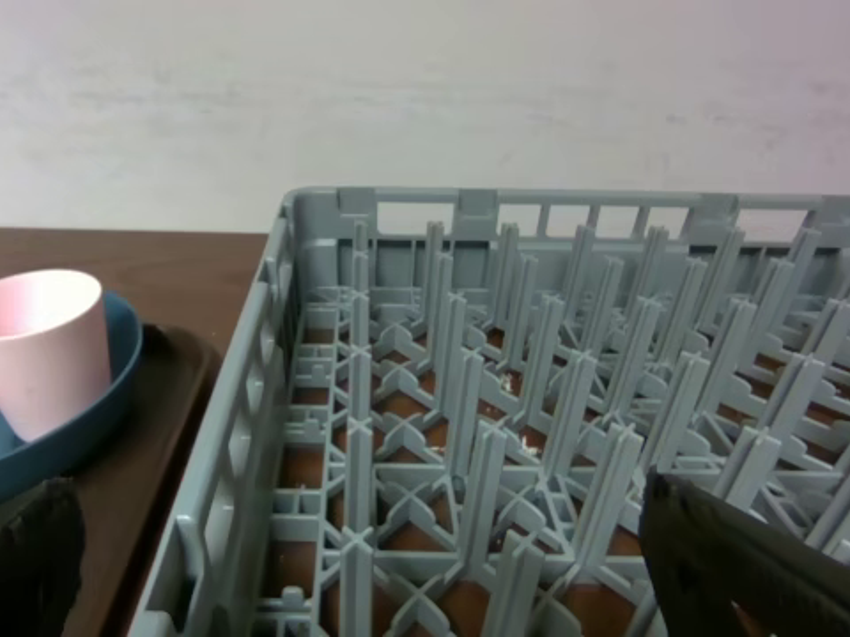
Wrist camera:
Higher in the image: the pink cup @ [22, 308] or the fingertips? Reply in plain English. In the image, the pink cup @ [22, 308] appears higher than the fingertips.
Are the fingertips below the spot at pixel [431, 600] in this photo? No.
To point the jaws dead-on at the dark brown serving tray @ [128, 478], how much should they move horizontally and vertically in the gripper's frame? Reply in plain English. The alignment correction needed for the dark brown serving tray @ [128, 478] in gripper coordinates is 12.1cm to the left and 13.9cm down.
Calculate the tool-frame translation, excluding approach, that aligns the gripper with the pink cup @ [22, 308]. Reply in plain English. Aligning the claw with the pink cup @ [22, 308] in gripper coordinates takes 19.0cm to the left and 6.2cm down.
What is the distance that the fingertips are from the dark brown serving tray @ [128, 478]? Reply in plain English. From the fingertips, the distance to the dark brown serving tray @ [128, 478] comes to 25.4cm.
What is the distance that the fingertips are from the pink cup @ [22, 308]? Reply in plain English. From the fingertips, the distance to the pink cup @ [22, 308] comes to 30.4cm.
